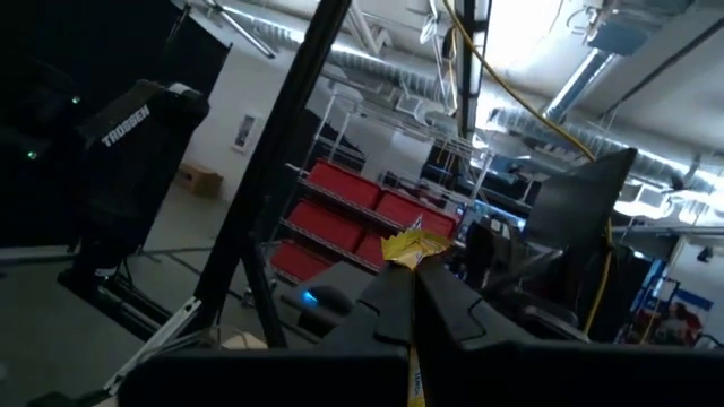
**Question:** which one is more distant the yellow sweet seen at (415, 248) or pixel (353, 36)
Answer in a sentence.
**Answer:** Pixel (353, 36) is more distant.

**Question:** What's the camera depth reading for pixel (226, 334) in metres? Answer in a sentence.
**Answer:** It's roughly 0.67 m from the lens.

**Question:** Pixel (439, 42) is how far from the camera in metres? Tell me briefly.
**Answer:** Approximately 3.90 m.

**Question:** Need depth of pixel (567, 235) from the camera. (in metres) Answer in a sentence.
**Answer:** Its depth is about 0.86 m.

**Question:** Find the distance between pixel (97, 137) and the camera. (in metres) Answer in a sentence.
**Answer:** The depth is 0.56 m.

**Question:** Estimate how far from the lens pixel (604, 77) is. (in metres) Answer in a sentence.
**Answer:** I'd say 3.52 m.

**Question:** What distance separates pixel (143, 266) from the yellow sweet seen at (415, 248) in metres? Tell me briefly.
**Answer:** Somewhere around 3.15 m.

**Question:** What's the camera's distance to pixel (143, 266) in metres? Tell me briefly.
**Answer:** Estimated at 2.73 m.

